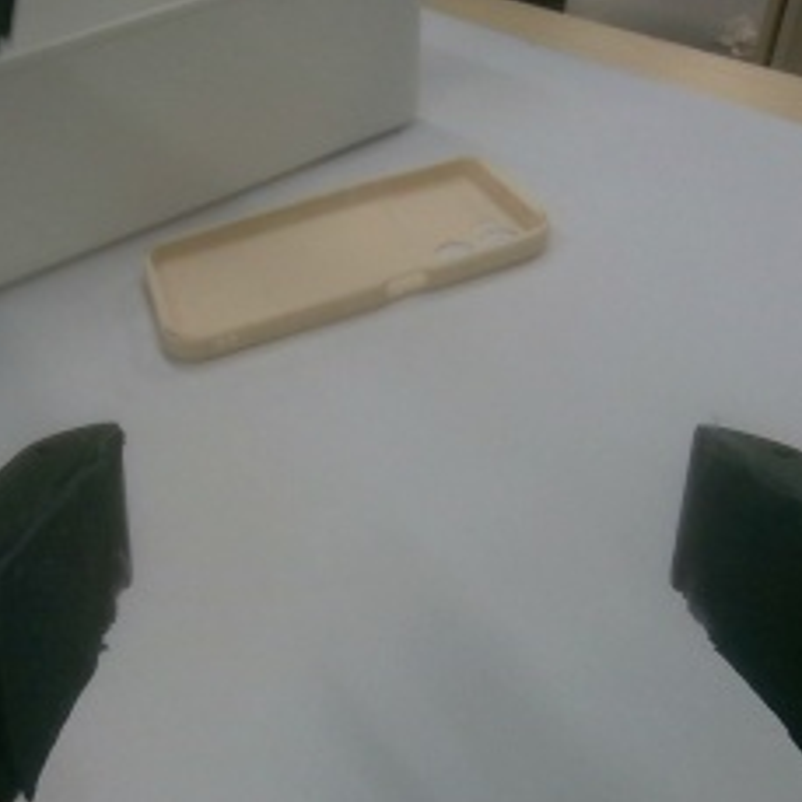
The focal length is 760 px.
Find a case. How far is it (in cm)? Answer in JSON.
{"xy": [348, 257], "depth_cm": 33.4}
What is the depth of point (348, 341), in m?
0.30
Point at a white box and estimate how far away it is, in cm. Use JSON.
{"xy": [120, 120], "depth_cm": 32.9}
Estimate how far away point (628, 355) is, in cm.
27.3
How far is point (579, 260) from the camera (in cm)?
31.5
